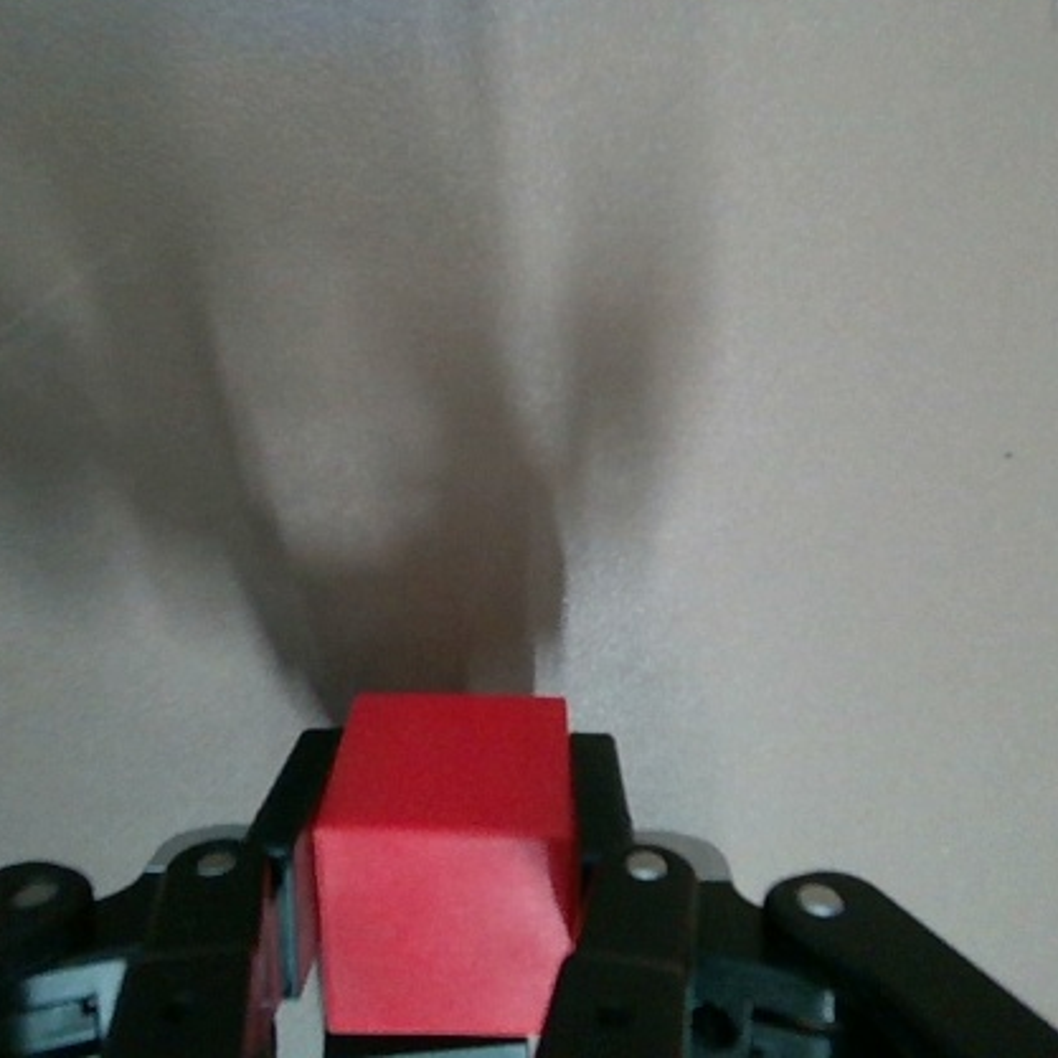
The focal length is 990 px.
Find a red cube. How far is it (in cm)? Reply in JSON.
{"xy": [445, 830], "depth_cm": 12.4}
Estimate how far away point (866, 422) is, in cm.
16.7
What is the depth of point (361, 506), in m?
0.164
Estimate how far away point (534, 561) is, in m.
0.172
